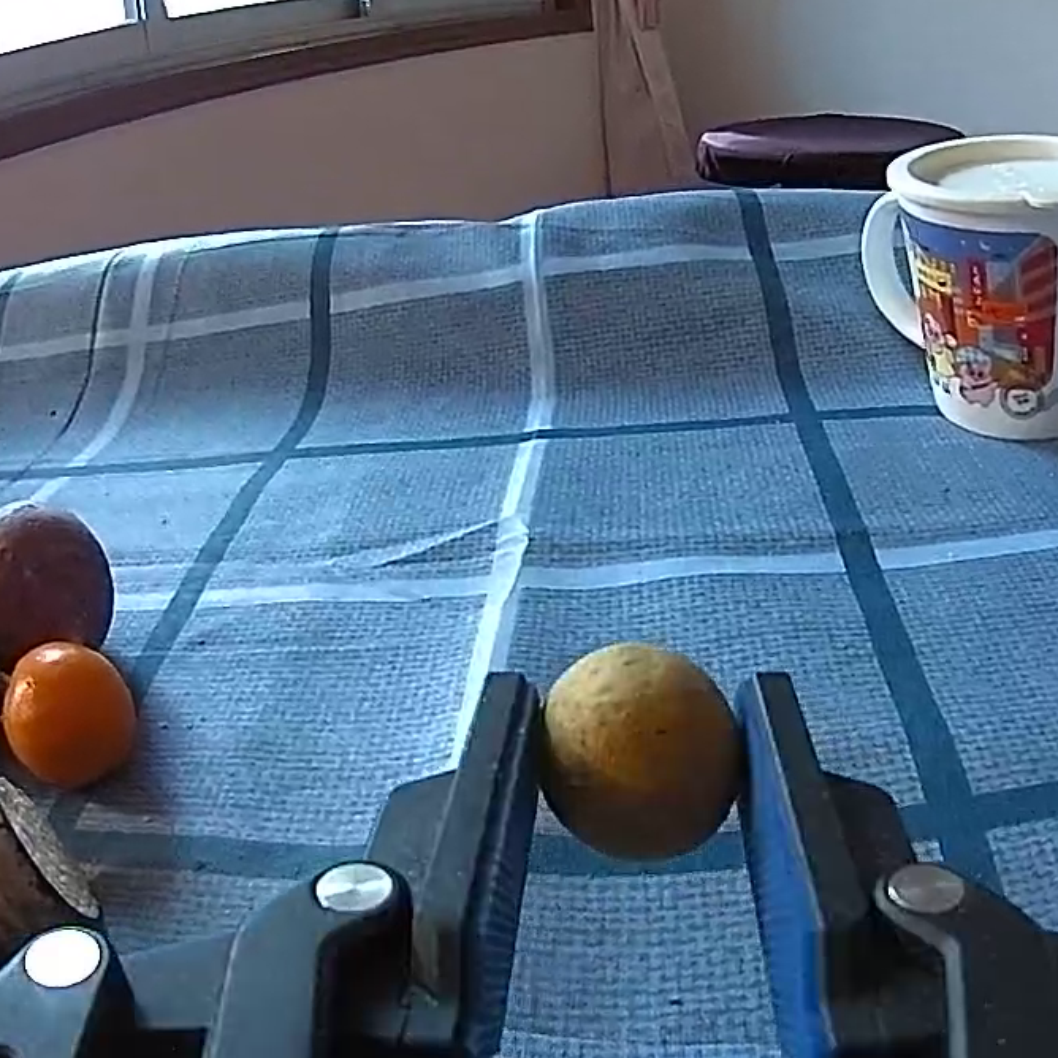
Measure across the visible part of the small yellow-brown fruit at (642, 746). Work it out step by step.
Real span ~ 2.6 cm
Edge pixels: (642, 643), (642, 862)
Span in pixels = 862 - 643 = 219 px
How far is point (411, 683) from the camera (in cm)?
24.5
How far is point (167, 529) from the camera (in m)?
0.33
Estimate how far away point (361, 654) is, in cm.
25.7
